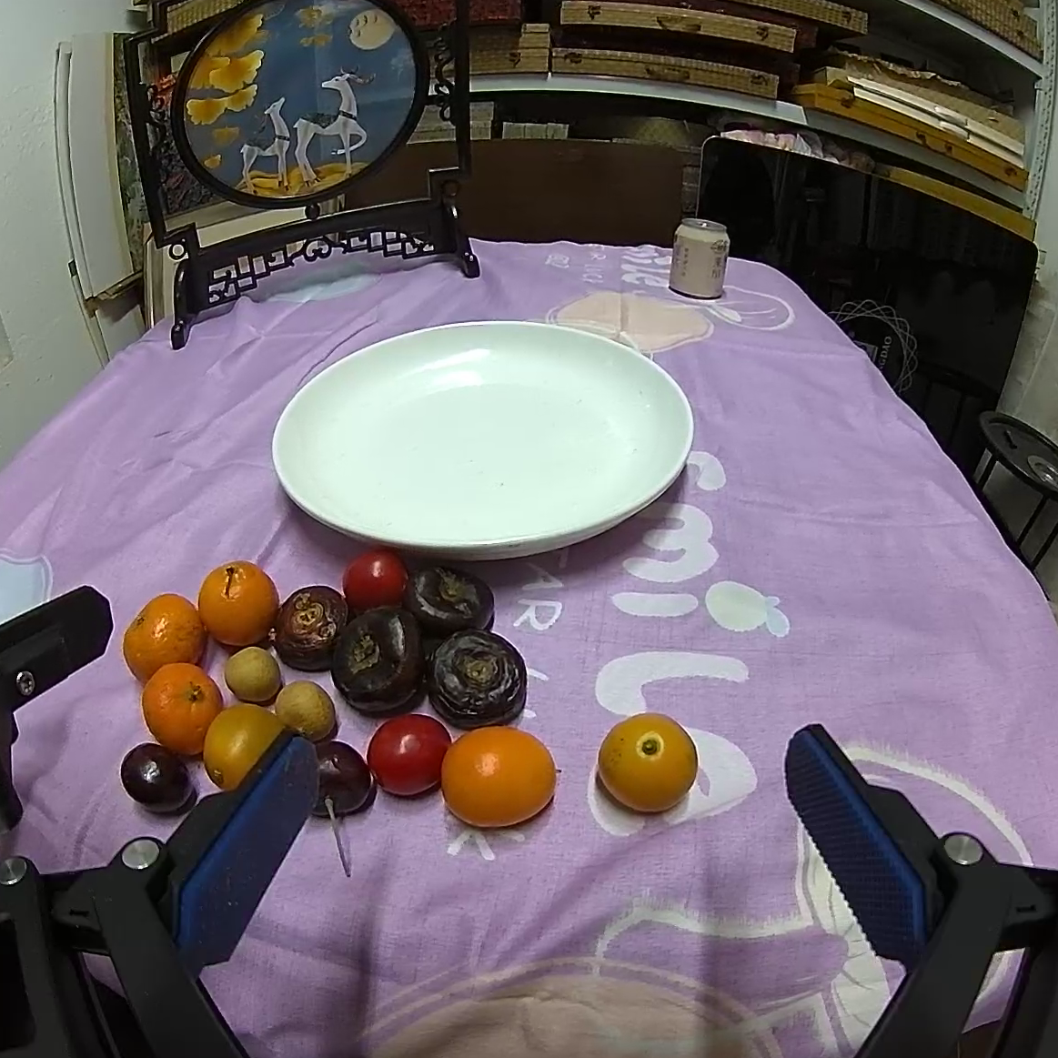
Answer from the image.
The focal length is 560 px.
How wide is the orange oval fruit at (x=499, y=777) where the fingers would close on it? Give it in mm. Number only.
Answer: 39
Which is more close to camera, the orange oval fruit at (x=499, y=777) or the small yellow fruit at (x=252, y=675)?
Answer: orange oval fruit
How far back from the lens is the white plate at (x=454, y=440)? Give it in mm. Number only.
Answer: 345
